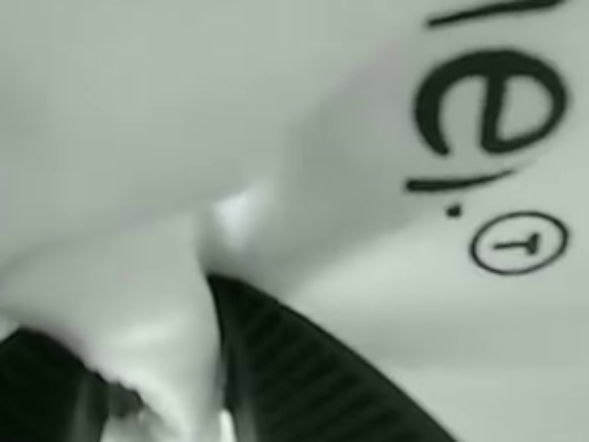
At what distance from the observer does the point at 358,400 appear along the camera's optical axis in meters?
0.102

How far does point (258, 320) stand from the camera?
11.2 cm

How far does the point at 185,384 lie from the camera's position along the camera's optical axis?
0.368ft

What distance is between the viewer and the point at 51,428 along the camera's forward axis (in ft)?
0.323

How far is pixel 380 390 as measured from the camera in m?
0.103

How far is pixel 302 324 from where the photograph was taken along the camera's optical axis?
111mm

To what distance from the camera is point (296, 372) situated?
0.106 meters

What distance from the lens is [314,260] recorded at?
11.1cm

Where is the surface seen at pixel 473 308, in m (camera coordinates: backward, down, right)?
(-0.123, 0.011, 0.023)

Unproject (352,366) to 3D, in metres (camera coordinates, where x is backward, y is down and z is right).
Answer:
(-0.106, 0.016, 0.006)

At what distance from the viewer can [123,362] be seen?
10.8cm

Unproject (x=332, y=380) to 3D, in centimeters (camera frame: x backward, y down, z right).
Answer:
(-10.5, 1.8, 0.4)
